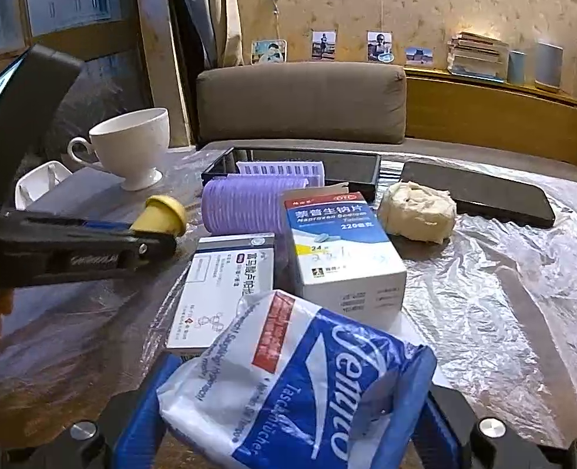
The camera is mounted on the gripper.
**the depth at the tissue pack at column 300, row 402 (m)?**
0.082m.

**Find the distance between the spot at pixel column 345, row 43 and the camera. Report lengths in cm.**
156.0cm.

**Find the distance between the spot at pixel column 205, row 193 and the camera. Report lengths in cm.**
24.2cm.

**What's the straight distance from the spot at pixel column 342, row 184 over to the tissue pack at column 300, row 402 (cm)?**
15.5cm.

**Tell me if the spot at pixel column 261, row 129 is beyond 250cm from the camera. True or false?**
False.

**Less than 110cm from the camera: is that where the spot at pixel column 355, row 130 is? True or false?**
False.

